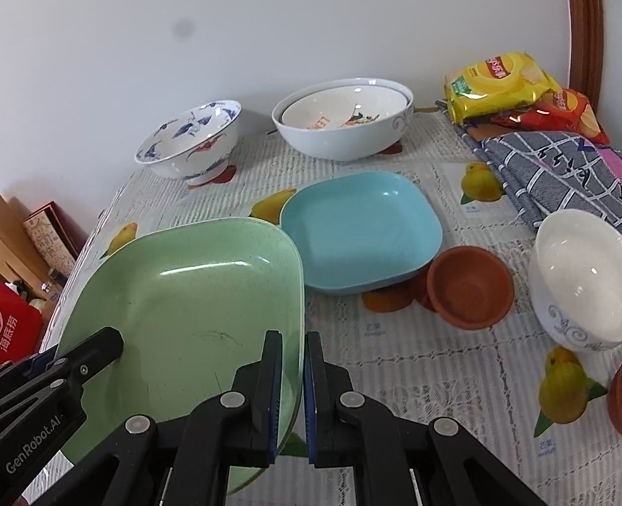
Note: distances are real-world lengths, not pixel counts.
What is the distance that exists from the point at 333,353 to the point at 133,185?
1.658 ft

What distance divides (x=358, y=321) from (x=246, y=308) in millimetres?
118

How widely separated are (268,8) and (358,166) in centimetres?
30.4

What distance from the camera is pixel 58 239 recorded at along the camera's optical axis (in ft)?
2.002

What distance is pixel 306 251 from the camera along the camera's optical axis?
11.70 inches

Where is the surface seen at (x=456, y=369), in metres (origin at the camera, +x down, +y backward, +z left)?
(0.086, -0.197, -0.110)

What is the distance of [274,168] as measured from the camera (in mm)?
420

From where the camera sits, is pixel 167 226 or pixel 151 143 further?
pixel 151 143

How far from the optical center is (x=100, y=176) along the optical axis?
1.850ft

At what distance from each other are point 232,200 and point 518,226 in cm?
34.6

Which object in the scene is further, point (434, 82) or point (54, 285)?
point (54, 285)

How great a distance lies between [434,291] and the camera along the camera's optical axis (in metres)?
0.213

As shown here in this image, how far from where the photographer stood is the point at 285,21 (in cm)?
38.3

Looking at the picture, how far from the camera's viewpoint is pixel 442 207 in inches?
11.96

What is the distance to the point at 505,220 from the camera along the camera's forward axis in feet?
0.902

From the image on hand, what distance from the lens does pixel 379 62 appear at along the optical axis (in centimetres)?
43.2

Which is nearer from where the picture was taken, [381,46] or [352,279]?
[352,279]

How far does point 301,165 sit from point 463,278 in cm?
26.9

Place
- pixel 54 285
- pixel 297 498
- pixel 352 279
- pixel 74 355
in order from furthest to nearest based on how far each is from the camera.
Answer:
pixel 54 285 → pixel 352 279 → pixel 297 498 → pixel 74 355

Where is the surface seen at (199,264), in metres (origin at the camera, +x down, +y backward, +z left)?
(0.007, -0.177, 0.068)

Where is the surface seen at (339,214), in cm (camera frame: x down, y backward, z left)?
(-4.1, -32.0, -3.1)

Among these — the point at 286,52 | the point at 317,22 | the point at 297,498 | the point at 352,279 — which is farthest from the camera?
the point at 286,52

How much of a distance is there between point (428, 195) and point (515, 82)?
238mm
